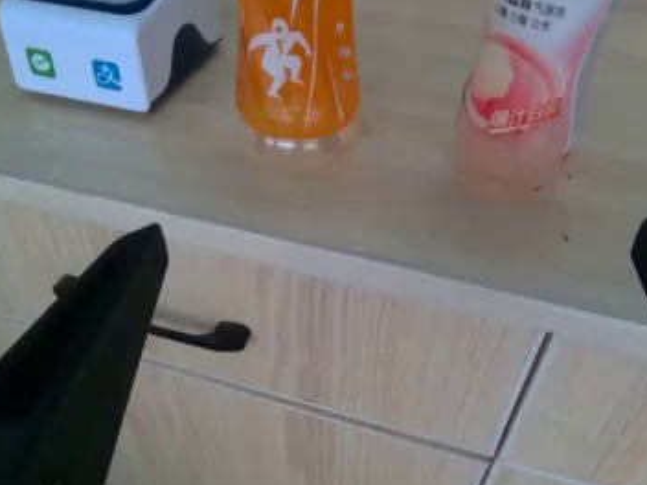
Give me the depth of the spot at x=429, y=215.
Answer:
32.7 centimetres from the camera.
Give me the depth of the spot at x=337, y=406.
Answer:
39.7 centimetres from the camera.
Give me the depth of the spot at x=385, y=221.
Answer:
32.4 centimetres from the camera.
Give me the depth of the spot at x=414, y=122.
Answer:
38.7 centimetres from the camera.
